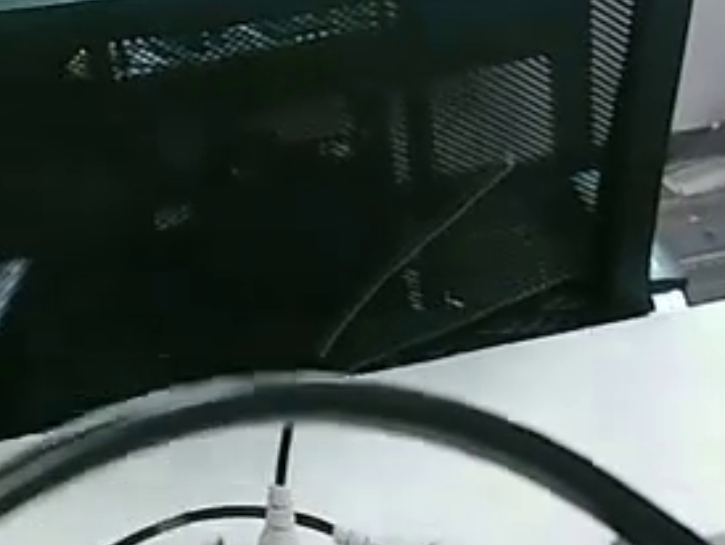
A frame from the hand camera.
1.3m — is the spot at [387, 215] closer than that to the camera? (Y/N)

Y

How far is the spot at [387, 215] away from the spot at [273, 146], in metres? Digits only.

0.078

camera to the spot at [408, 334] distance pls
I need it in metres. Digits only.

0.705

